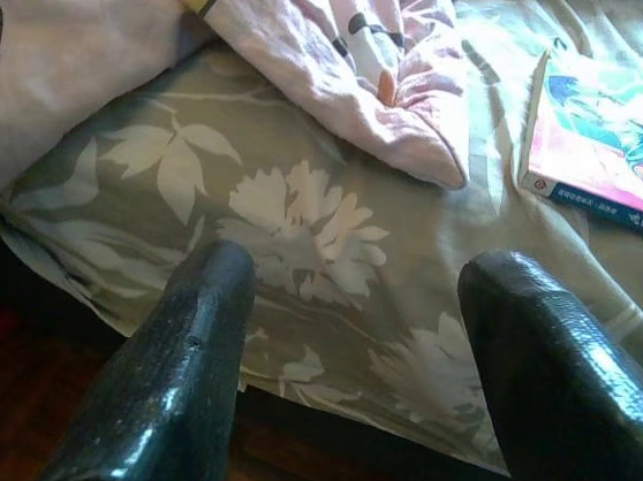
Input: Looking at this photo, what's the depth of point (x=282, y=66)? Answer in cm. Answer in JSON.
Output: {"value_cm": 25.5}
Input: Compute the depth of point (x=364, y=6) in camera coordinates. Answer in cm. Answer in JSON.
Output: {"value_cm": 30.0}
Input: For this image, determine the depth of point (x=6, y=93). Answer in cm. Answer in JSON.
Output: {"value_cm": 25.6}
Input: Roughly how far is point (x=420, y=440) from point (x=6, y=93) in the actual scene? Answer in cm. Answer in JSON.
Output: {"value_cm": 38.0}
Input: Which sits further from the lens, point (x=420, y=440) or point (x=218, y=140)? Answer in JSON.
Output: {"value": "point (x=420, y=440)"}
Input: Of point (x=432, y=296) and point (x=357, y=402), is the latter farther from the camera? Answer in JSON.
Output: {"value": true}
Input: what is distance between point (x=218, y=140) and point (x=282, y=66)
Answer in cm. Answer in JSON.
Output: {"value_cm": 5.9}
